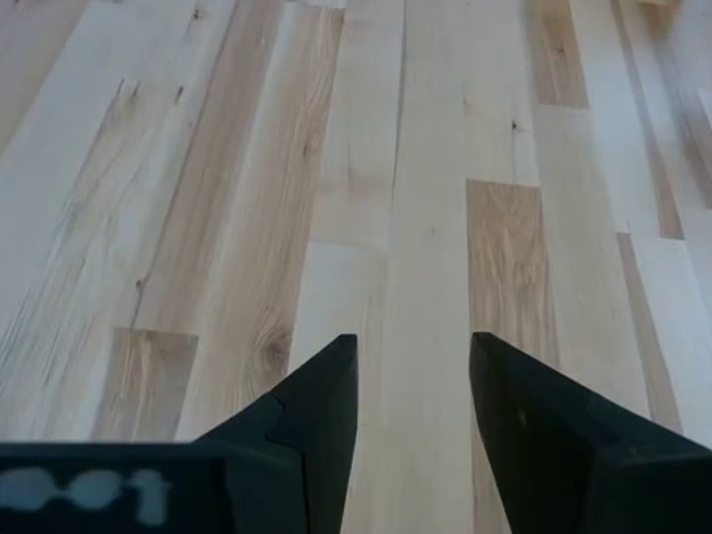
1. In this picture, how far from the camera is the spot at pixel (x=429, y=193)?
11.1in
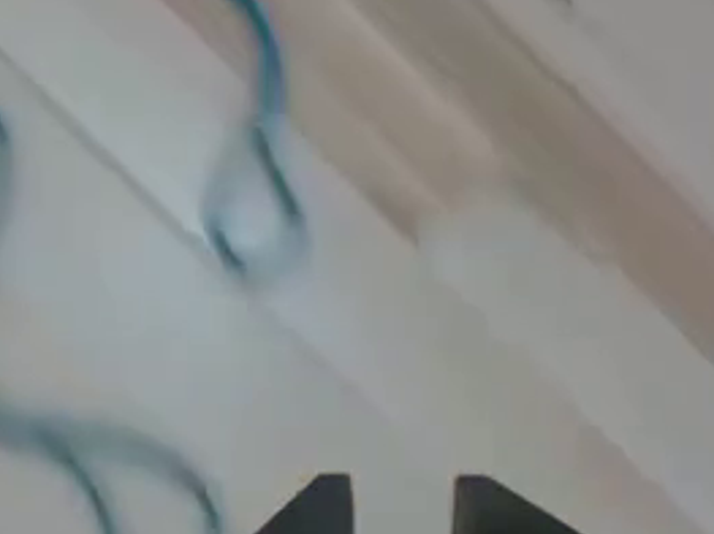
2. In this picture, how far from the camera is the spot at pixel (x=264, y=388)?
9.0in
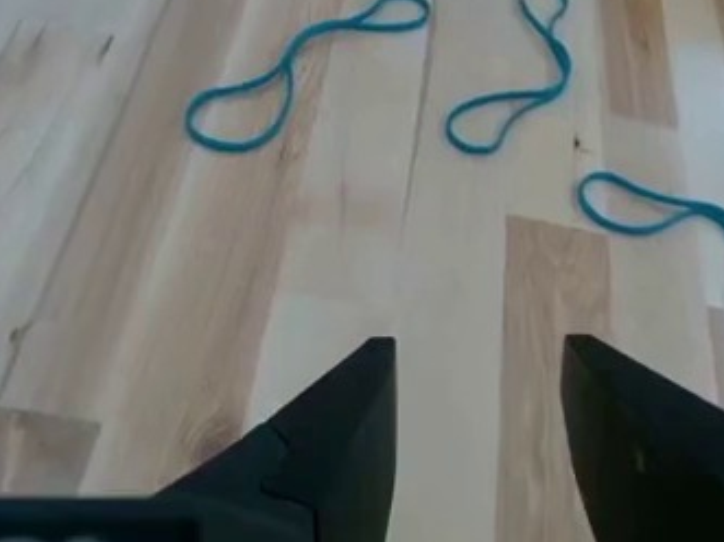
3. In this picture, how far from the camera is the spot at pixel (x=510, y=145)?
12.6in
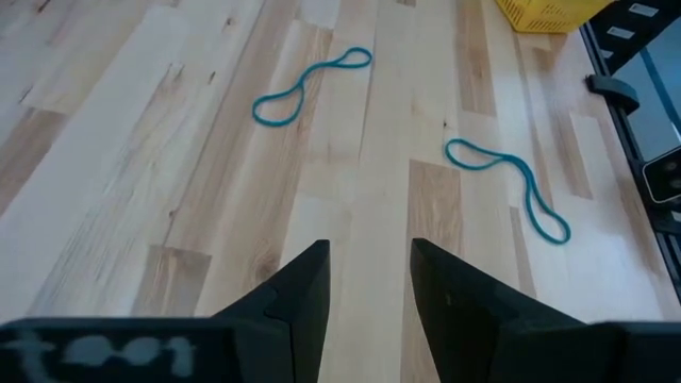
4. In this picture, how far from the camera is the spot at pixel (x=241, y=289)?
8.6in
